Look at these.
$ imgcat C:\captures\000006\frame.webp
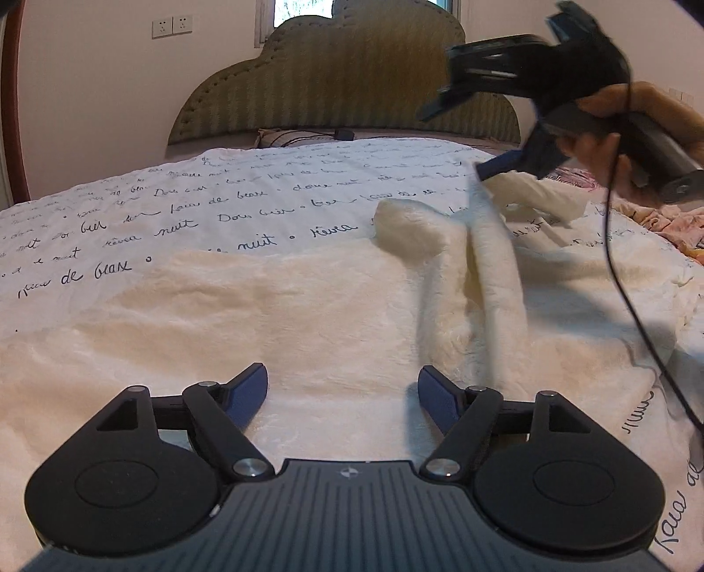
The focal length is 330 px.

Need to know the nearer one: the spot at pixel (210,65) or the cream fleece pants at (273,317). The cream fleece pants at (273,317) is nearer the lens.
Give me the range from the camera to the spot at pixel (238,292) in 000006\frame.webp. The spot at pixel (238,292) in 000006\frame.webp sits about 18.9 cm away.
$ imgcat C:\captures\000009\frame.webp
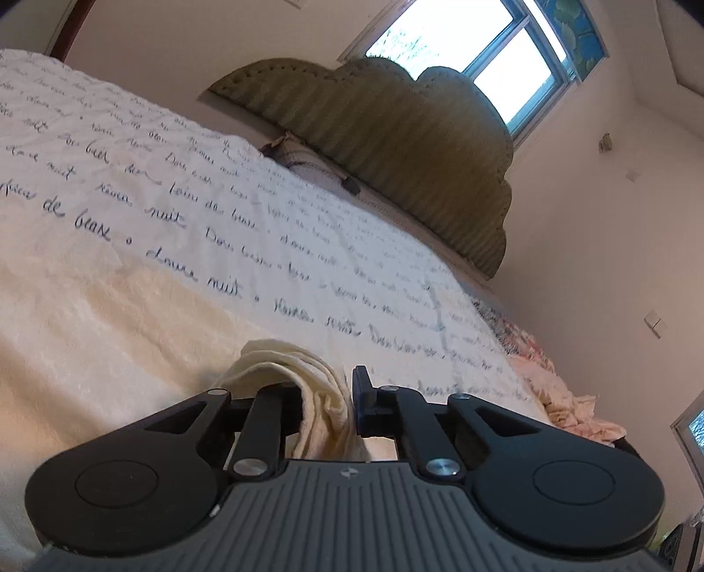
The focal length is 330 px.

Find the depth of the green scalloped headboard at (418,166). I'd say 156.4 cm.
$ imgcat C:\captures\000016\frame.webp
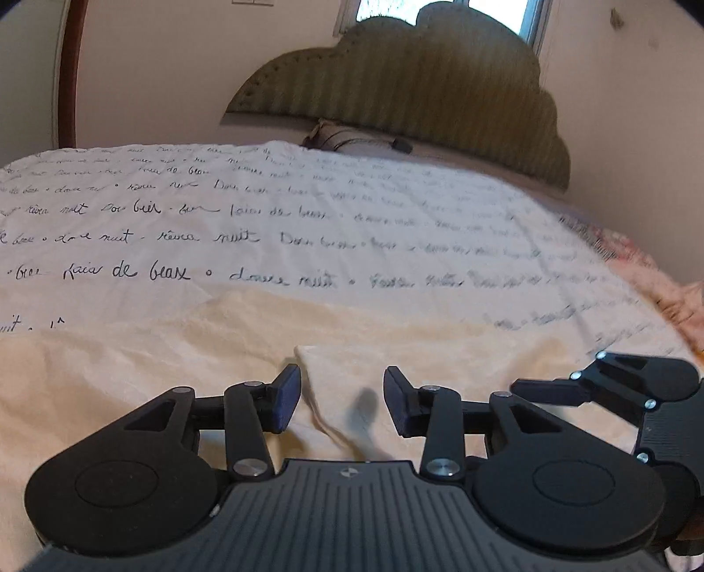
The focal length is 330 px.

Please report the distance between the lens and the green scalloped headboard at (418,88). 126.2 cm, roughly.
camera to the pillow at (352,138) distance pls Somewhere near 105.6 cm.
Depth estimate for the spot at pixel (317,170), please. I'd estimate 51.6 cm.
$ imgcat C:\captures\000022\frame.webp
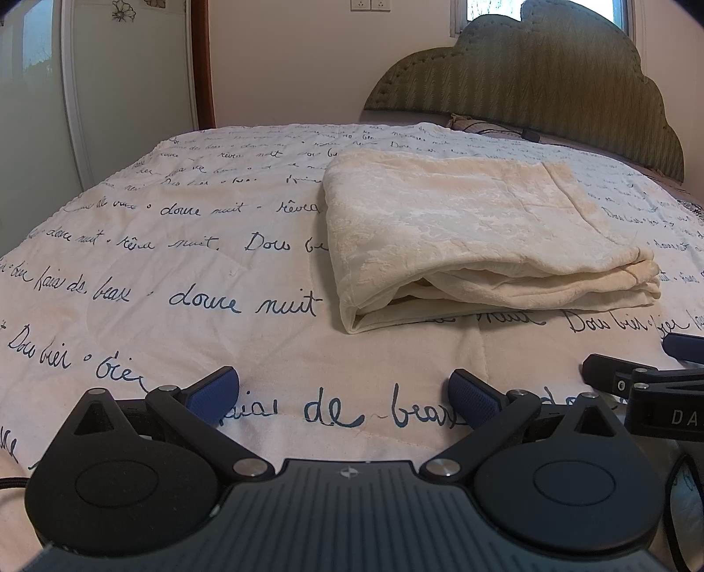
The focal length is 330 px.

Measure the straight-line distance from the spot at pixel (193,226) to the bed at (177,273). Estimated: 7.0 cm.
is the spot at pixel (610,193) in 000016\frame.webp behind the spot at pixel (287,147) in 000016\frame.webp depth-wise Yes.
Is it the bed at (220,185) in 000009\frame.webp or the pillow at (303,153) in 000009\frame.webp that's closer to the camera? The bed is nearer.
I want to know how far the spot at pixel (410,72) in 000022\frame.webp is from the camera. That's 118.3 cm.
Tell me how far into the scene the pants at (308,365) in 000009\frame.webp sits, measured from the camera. I'd say 11.5 cm.
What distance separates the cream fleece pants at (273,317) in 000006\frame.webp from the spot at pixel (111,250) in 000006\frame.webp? I'd say 17.8 cm.
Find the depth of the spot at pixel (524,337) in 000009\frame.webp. Depth: 130.2 cm.
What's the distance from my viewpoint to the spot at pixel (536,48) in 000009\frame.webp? 130.2 cm.
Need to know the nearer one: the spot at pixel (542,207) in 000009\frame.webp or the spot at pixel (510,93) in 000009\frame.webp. The spot at pixel (510,93) in 000009\frame.webp is closer to the camera.
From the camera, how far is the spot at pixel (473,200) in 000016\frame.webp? Estimated at 60.3 cm.
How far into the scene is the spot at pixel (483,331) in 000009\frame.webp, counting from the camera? The depth is 74.7 cm.
